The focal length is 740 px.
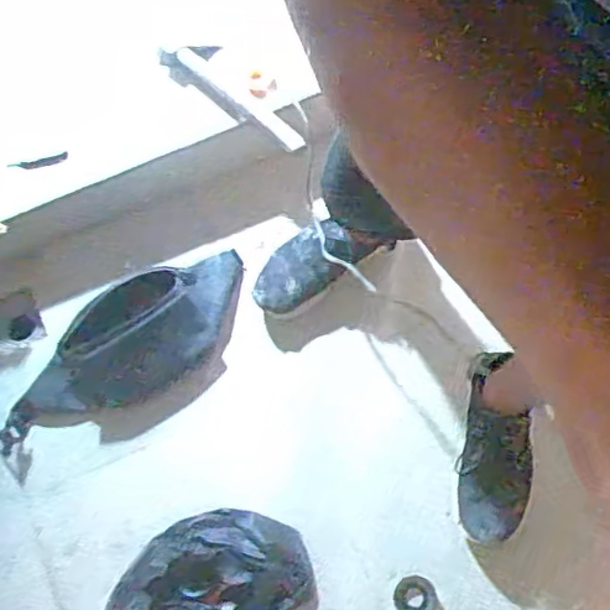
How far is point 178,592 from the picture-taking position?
1.019m

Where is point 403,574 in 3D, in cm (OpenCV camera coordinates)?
(14.4, 39.3, 107.6)

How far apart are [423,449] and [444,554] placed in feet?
0.509

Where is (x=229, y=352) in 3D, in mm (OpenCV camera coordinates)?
(-124, 77, 1209)

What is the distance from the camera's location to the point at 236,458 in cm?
113.6

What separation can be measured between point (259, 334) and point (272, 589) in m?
0.394

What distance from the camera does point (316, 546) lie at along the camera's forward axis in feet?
3.534

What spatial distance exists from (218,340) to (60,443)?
292 mm

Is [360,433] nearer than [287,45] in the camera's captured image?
Yes

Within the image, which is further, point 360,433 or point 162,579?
point 360,433

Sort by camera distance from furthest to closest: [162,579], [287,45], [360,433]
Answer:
[287,45], [360,433], [162,579]

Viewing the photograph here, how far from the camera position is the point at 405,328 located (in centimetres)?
120.0

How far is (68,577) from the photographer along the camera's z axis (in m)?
1.076

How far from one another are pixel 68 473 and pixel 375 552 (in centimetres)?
48.4

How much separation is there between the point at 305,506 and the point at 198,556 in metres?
0.170

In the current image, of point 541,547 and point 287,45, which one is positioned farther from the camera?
point 287,45

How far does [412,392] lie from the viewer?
117.3cm

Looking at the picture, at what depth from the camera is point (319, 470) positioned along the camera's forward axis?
112.6 cm

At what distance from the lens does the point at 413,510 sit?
3.648ft

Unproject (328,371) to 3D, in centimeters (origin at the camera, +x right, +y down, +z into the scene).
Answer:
(3.8, 10.7, 117.8)

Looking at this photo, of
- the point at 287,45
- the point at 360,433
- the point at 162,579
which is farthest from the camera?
the point at 287,45

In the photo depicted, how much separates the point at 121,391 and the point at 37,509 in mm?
210

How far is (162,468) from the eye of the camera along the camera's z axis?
46.28 inches
